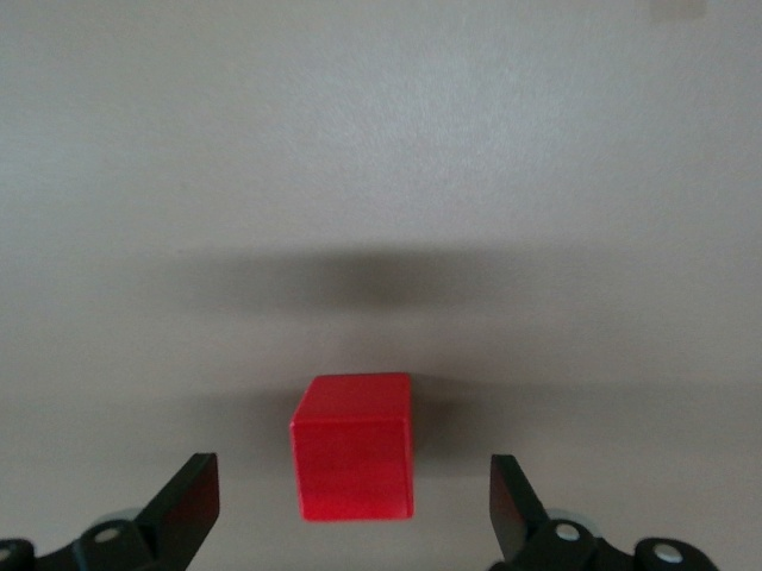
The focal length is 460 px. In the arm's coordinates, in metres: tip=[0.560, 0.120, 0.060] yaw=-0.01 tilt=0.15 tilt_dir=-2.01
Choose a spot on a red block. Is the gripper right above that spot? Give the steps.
Red block: pixel (350, 422)
Spot straight below the gripper: (360, 442)
Offset right in the picture ≈ -0.003 m
Offset up in the picture ≈ 0.008 m
Picture right, in the arm's axes = (cos(yaw), sin(yaw)) = (cos(-0.01), sin(-0.01)) = (1.000, -0.010)
Picture up, in the arm's axes = (-sin(yaw), cos(yaw)) = (0.010, 1.000)
Move = offset right · picture right + offset up · picture up = -0.003 · (1.000, -0.010) + 0.008 · (0.010, 1.000) = (-0.003, 0.008) m
Target = tip + move = (0.560, 0.120) + (-0.003, 0.008) = (0.557, 0.128) m
Length of the move = √((-0.003)² + 0.008²) = 0.009 m
Lined up (within 0.02 m)? 0.009 < 0.02, so yes
